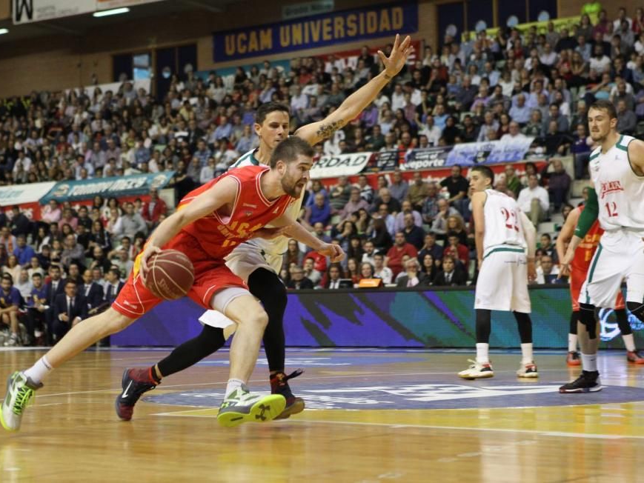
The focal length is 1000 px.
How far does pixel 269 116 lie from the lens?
21.5ft

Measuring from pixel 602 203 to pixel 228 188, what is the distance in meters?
3.27

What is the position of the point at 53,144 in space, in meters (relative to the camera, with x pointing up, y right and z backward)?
(3.05, -8.41, -31.49)

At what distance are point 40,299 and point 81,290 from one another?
50.5 inches

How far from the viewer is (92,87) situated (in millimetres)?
34386

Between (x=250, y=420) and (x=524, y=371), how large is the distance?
4.62 m

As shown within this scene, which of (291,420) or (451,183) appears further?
(451,183)

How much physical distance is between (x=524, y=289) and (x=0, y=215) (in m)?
18.9

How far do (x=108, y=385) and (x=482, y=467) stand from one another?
586 cm

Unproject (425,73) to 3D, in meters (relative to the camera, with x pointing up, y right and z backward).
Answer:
(4.04, 2.48, -24.04)

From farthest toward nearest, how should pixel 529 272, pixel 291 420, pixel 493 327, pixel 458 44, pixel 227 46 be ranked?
pixel 227 46 > pixel 458 44 > pixel 493 327 > pixel 529 272 > pixel 291 420

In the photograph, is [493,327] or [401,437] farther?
[493,327]

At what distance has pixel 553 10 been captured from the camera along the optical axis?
26900mm

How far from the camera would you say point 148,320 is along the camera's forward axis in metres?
18.9

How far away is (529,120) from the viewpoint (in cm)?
2017

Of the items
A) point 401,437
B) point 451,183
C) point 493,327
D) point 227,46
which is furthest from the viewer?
point 227,46

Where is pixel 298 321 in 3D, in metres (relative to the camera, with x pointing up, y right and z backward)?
(-1.37, -0.40, -17.07)

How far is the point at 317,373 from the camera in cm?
1043

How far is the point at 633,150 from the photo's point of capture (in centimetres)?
733

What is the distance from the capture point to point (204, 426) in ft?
19.0

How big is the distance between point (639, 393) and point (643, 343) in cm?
660

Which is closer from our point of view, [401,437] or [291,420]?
[401,437]

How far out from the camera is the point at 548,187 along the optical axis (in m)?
18.0
